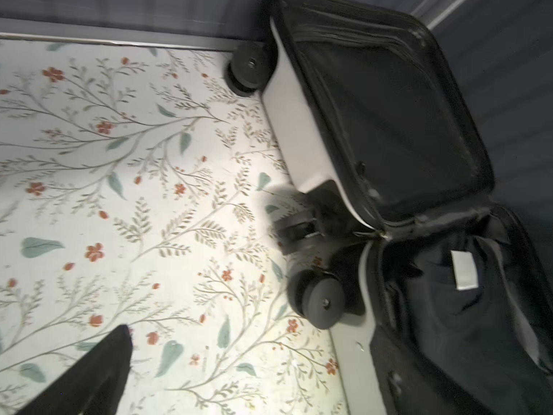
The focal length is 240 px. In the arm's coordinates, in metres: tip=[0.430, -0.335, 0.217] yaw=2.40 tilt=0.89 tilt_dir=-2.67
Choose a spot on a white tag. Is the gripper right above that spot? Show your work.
White tag: at (463, 270)
Where the gripper would land: (175, 310)
Gap right in the image: about 0.362 m
Gap up in the image: about 0.041 m
Image right, in the arm's axes = (cos(yaw), sin(yaw)) = (cos(2.40), sin(2.40)) = (-0.737, 0.675)
Image up, in the arm's axes = (-sin(yaw), cos(yaw)) = (-0.675, -0.737)
Move = gap right * image right + gap up * image up = 0.362 * (-0.737, 0.675) + 0.041 * (-0.675, -0.737) = (-0.294, 0.214) m
New position = tip + move = (0.430, -0.335) + (-0.294, 0.214) = (0.136, -0.121) m
Length of the move = sqrt((-0.294)^2 + 0.214^2) = 0.364 m
Lined up (within 0.02 m)? 0.364 >= 0.02, so no
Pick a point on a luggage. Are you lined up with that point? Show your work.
Luggage: at (302, 131)
Where the gripper would land: (175, 310)
Gap right in the image: about 0.126 m
Gap up in the image: about 0.197 m
Image right, in the arm's axes = (cos(yaw), sin(yaw)) = (cos(2.40), sin(2.40)) = (-0.737, 0.675)
Image up, in the arm's axes = (-sin(yaw), cos(yaw)) = (-0.675, -0.737)
Move = gap right * image right + gap up * image up = 0.126 * (-0.737, 0.675) + 0.197 * (-0.675, -0.737) = (-0.226, -0.060) m
New position = tip + move = (0.430, -0.335) + (-0.226, -0.060) = (0.204, -0.395) m
Length of the move = sqrt((-0.226)^2 + (-0.060)^2) = 0.234 m
Lined up (within 0.02 m)? 0.234 >= 0.02, so no
